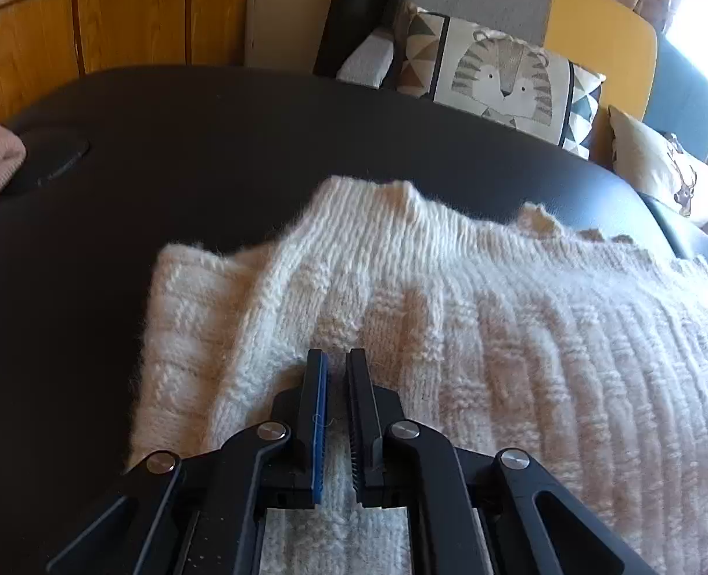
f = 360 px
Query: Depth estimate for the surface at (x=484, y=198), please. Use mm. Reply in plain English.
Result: I'd estimate 270 millimeters.
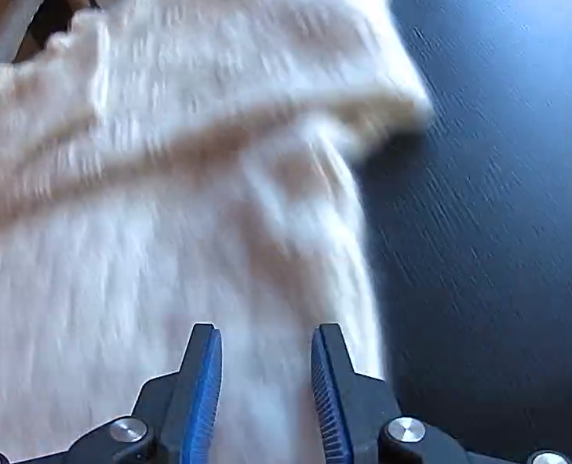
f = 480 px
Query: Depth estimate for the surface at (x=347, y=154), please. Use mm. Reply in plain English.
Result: I'd estimate 171 millimeters.
